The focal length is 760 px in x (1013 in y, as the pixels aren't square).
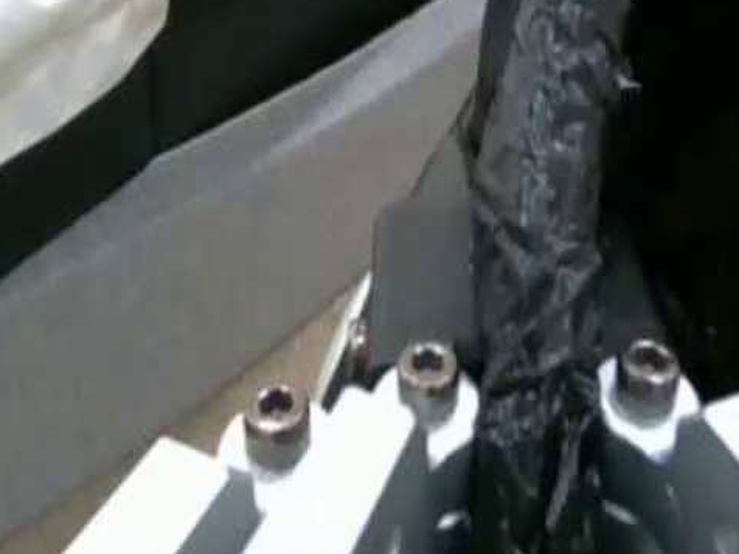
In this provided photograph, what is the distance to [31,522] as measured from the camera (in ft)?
1.956

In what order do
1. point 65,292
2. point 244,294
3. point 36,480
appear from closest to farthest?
point 65,292, point 36,480, point 244,294

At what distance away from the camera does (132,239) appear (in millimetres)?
532

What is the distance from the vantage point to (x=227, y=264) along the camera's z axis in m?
0.614

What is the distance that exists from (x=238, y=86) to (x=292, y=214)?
0.106m

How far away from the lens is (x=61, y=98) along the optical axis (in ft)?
1.276

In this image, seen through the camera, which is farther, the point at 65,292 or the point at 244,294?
the point at 244,294

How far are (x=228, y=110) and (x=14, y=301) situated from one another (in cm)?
18.0

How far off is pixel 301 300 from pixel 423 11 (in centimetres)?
24.0

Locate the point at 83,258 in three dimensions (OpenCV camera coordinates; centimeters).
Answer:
(-18.6, -1.0, 50.9)

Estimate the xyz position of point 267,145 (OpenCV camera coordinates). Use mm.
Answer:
(-79, -79, 602)

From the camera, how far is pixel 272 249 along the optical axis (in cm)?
64.8

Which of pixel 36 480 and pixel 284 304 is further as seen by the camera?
pixel 284 304

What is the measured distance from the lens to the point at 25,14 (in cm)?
34.2

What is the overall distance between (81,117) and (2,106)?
0.329 ft

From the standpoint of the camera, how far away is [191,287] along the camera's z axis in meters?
0.598

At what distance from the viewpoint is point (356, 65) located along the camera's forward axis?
26.21 inches

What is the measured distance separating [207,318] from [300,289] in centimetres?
10.5

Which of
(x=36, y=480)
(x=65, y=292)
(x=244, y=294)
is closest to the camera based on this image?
(x=65, y=292)

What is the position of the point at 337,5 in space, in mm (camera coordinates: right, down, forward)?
(-26, -173, 636)

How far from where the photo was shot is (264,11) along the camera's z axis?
0.570 metres

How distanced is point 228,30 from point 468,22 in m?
0.294

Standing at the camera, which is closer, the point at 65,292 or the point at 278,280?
the point at 65,292
